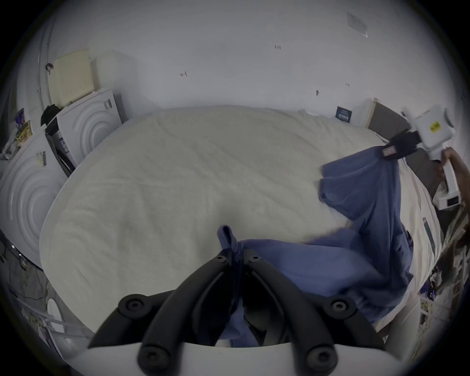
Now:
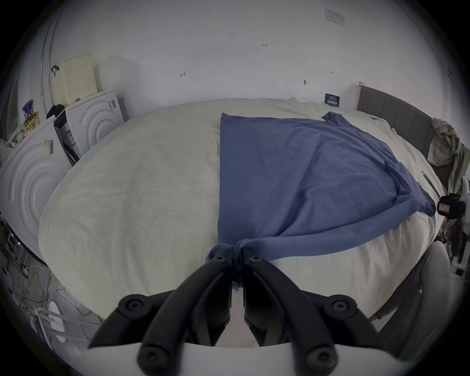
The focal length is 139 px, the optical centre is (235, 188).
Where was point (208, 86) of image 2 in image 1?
[211, 89]
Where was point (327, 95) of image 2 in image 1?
[339, 108]
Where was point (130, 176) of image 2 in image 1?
[118, 231]
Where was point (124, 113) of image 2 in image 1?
[122, 113]
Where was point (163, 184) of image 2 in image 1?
[150, 256]
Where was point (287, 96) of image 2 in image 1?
[297, 107]
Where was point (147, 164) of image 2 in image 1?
[133, 219]
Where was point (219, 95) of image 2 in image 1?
[222, 99]
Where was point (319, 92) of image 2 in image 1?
[331, 105]
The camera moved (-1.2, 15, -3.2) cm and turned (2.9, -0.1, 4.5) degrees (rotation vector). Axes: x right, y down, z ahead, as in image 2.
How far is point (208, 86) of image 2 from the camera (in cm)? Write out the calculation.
Same point in image 1: (211, 89)
Lens distortion: too large to triangulate
Estimated depth ≈ 88.3 cm
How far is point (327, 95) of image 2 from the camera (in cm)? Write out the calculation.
Same point in image 1: (339, 108)
Lens distortion: too large to triangulate
Estimated depth ≈ 88.0 cm
